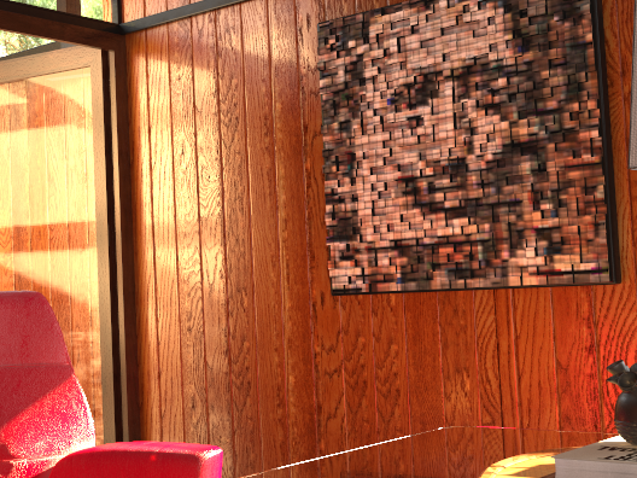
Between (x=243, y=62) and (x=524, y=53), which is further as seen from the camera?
(x=243, y=62)

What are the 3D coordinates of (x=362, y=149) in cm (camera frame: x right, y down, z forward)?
(13, -28, 329)

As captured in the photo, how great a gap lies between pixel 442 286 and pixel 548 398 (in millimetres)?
426

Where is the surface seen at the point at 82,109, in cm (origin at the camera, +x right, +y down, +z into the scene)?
(-91, -50, 406)

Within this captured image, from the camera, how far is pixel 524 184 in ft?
9.74

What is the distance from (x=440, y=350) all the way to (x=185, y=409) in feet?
3.54

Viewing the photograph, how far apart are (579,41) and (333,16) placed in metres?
0.88

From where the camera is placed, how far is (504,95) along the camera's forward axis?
3002 mm

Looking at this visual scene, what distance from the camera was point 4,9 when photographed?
359 cm

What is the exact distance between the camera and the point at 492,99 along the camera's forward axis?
303cm

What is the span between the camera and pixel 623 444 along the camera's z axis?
1459mm

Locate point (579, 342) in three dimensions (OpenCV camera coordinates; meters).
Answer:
(0.70, 0.28, 2.95)

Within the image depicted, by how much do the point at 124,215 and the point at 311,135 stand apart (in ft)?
2.89

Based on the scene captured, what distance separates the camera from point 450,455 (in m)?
1.86

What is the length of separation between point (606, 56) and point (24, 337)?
1.71 meters

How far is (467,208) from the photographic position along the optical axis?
121 inches

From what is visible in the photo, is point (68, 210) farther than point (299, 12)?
Yes

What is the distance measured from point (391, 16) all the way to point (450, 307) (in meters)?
0.89

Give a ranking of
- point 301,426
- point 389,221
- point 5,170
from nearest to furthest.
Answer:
point 389,221 < point 301,426 < point 5,170

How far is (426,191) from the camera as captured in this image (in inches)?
124

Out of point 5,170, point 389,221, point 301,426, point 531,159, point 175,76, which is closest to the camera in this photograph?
point 531,159

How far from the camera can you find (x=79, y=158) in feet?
13.3

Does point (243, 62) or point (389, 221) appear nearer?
point (389, 221)
